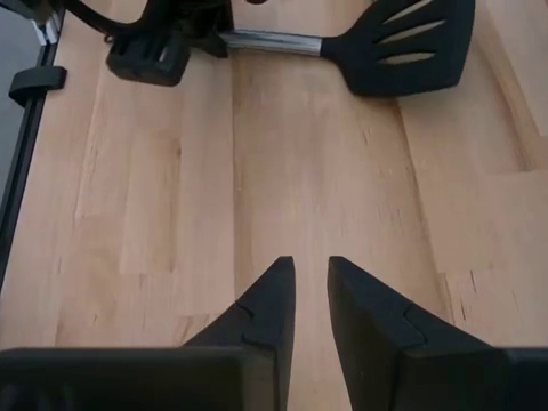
Prompt: Estimate the camera's range to the black turner seen at (408,45).
[A] 18.1 centimetres
[B] 8.3 centimetres
[C] 26.7 centimetres
[D] 12.3 centimetres
Response: [C]

Prompt: Pixel (424,225) and pixel (306,18): how much farther off is the second one?
[A] 20.2 centimetres
[B] 9.4 centimetres
[C] 43.3 centimetres
Response: [B]

Prompt: Please verify whether the lens is less than 50 centimetres from pixel (236,226).
[A] Yes
[B] No
Response: [A]

